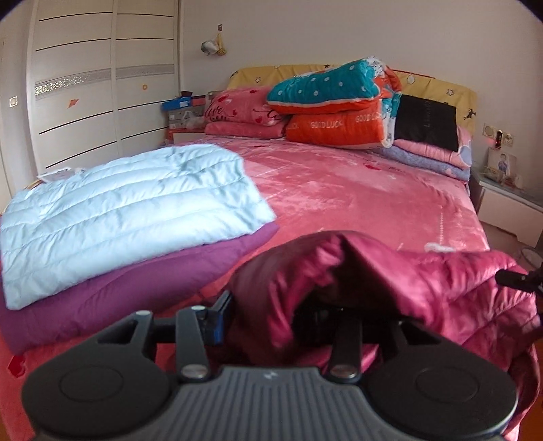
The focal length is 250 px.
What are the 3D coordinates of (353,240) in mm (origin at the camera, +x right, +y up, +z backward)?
(31, -1, -93)

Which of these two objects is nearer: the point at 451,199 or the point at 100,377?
the point at 100,377

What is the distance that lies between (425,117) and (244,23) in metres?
1.706

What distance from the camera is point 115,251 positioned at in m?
0.259

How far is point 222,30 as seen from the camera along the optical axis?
5.708 ft

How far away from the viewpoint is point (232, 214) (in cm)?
36.5

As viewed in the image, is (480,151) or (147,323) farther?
(480,151)

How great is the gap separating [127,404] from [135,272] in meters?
0.269

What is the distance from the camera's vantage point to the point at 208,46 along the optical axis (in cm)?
178.3

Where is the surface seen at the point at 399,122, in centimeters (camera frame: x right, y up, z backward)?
(63.6, 57.1, -105.6)

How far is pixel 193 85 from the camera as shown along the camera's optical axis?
2163mm

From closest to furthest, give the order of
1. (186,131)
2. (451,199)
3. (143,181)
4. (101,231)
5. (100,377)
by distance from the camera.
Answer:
(100,377) → (101,231) → (143,181) → (451,199) → (186,131)

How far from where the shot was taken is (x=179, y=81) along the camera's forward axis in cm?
223.3

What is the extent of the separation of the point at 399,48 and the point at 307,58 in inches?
26.97

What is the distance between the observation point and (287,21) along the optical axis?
1443 mm

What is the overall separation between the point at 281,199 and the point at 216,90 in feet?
6.573

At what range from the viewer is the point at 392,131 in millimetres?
1051

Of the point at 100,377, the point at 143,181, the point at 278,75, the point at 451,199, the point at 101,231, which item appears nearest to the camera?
the point at 100,377

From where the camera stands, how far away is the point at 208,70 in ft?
6.592

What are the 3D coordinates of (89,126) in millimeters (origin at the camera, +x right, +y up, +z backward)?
(-1556, 953, -1611)

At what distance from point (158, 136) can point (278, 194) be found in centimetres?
220.3

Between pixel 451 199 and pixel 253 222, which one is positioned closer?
pixel 253 222
